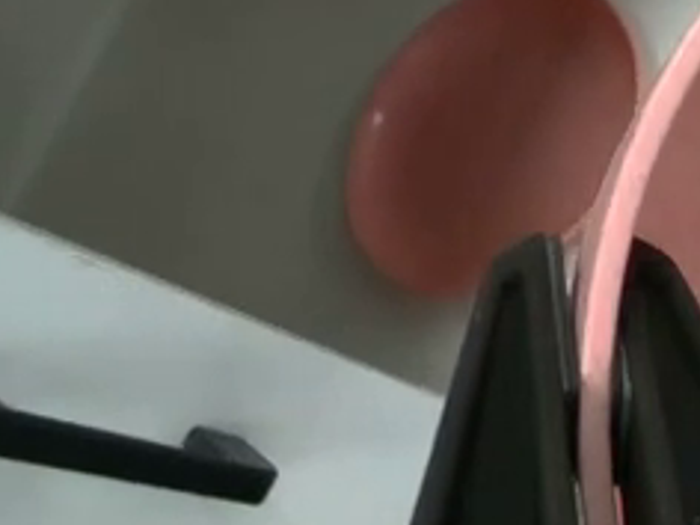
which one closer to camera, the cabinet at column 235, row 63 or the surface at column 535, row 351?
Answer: The surface at column 535, row 351
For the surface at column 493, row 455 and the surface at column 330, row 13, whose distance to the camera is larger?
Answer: The surface at column 330, row 13
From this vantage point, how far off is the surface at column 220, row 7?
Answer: Around 53cm
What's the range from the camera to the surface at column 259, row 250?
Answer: Around 52cm
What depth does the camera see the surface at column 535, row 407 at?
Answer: Around 9cm
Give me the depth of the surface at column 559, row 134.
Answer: Around 48cm
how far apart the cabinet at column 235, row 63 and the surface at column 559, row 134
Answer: Around 17cm
